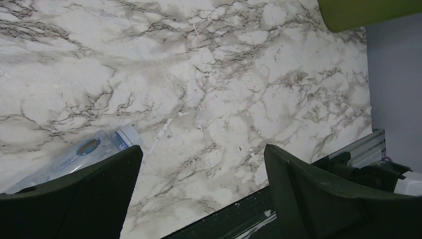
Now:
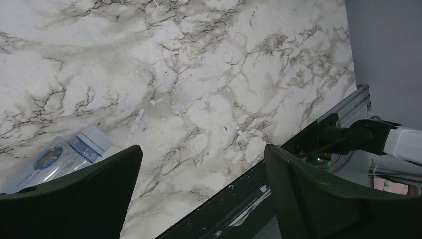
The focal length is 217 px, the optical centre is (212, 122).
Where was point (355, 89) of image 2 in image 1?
[370, 132]
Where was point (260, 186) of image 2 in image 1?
[264, 210]
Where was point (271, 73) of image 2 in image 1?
[288, 105]
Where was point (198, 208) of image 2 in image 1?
[203, 219]
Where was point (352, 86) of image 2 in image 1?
[367, 129]
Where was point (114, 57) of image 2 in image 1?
[155, 71]
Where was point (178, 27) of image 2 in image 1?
[212, 53]
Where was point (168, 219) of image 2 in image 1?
[175, 223]
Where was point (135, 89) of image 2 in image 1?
[167, 101]
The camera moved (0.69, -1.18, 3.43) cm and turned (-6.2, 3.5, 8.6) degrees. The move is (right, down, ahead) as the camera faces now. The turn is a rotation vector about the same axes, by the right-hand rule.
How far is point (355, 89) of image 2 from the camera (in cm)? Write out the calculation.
Match in image 1: (370, 132)
Lens distortion: small
Corrected for the turn = (370, 132) rotated by (6.2, -3.5, -8.6) degrees = (350, 87)
Parallax in x = 350 - 355 = -5 px, too small to triangulate
Depth by eye ≈ 65.4 cm
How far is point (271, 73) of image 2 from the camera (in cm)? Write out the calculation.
Match in image 1: (288, 105)
Lens distortion: small
Corrected for the turn = (288, 105) rotated by (6.2, -3.5, -8.6) degrees = (269, 71)
Parallax in x = 269 - 271 = -2 px, too small to triangulate
Depth by eye ≈ 42.7 cm
